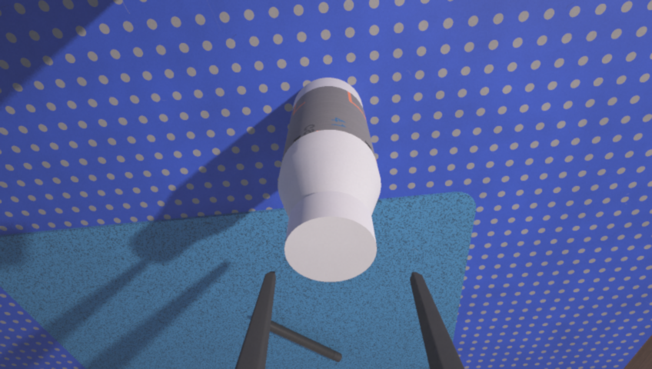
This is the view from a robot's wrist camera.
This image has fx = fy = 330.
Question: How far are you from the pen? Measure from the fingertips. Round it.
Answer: 23 cm

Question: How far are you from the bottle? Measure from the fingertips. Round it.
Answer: 4 cm

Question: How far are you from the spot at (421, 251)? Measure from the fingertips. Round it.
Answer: 15 cm

